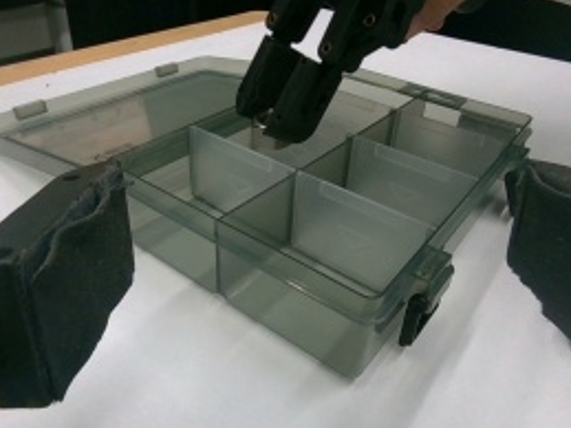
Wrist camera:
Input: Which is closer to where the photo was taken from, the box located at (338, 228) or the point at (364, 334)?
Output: the point at (364, 334)
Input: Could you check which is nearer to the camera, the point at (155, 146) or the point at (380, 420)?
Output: the point at (380, 420)
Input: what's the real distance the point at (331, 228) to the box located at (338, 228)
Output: about 0.3 cm
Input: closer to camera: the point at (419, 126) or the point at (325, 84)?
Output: the point at (325, 84)
